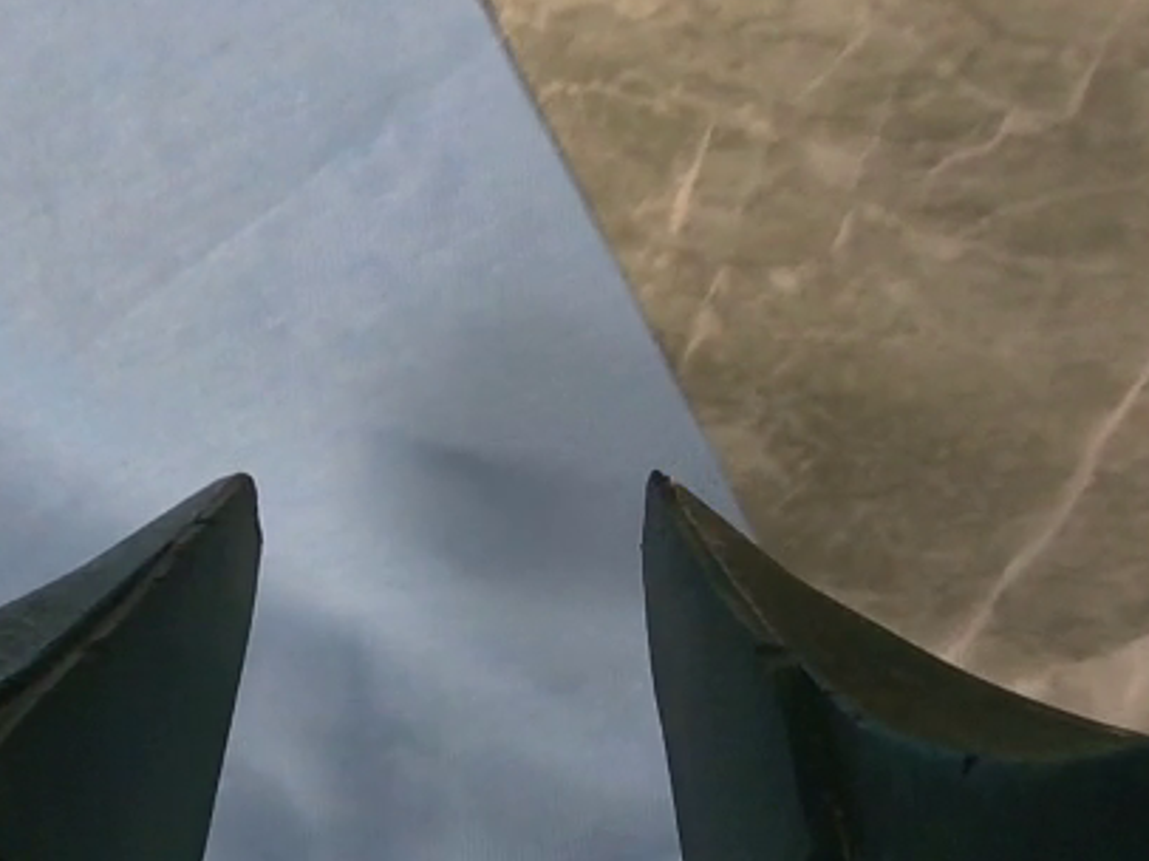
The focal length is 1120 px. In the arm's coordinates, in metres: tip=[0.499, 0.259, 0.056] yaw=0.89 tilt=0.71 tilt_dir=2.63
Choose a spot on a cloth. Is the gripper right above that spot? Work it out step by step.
Cloth: at (43, 103)
Going straight down, the gripper lands at: (485, 442)
Error right in the image ≈ -0.072 m
Error up in the image ≈ 0.056 m
Image right, in the arm's axes = (cos(yaw), sin(yaw)) = (cos(0.89), sin(0.89)) = (0.629, 0.777)
Image up, in the arm's axes = (-sin(yaw), cos(yaw)) = (-0.777, 0.629)
Move = error right * image right + error up * image up = -0.072 * (0.629, 0.777) + 0.056 * (-0.777, 0.629) = (-0.089, -0.021) m
Goal = tip + move = (0.499, 0.259) + (-0.089, -0.021) = (0.410, 0.238) m
Distance to move = sqrt((-0.089)^2 + (-0.021)^2) = 0.091 m
Lined up (within 0.02 m)? 0.091 >= 0.02, so no
